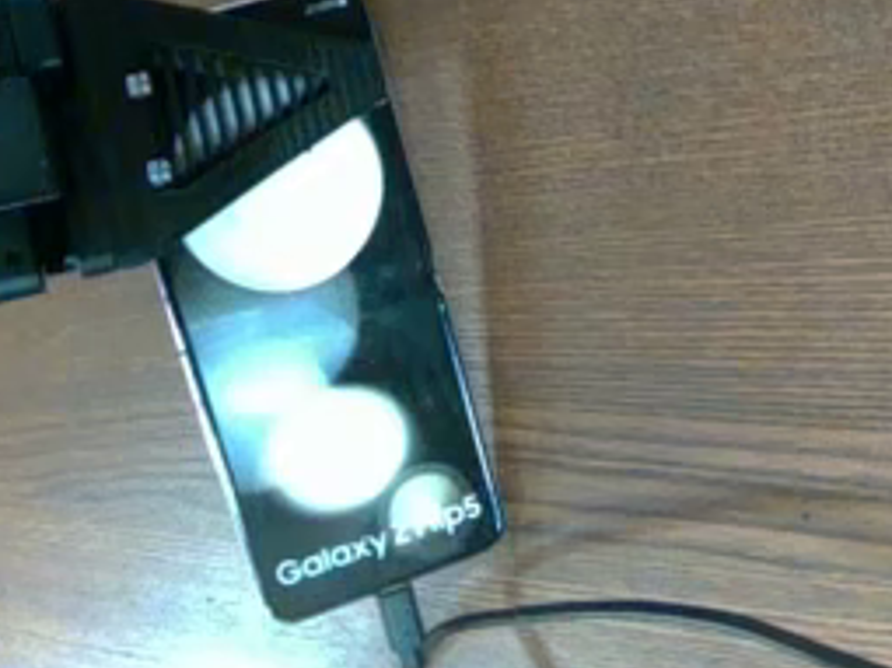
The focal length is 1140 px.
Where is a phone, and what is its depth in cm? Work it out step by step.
Position in the image: (306, 309)
Edge pixels: (196, 403), (452, 332)
Apparent size = √((452 − 196)² + (403 − 332)²) = 266 px
Real size ≈ 7.0 cm
Distance = focal length × real size / apparent size = 1140 × 7.0 / 266 = 30.0 cm
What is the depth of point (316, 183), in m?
0.298
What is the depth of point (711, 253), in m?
0.283
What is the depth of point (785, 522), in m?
0.282
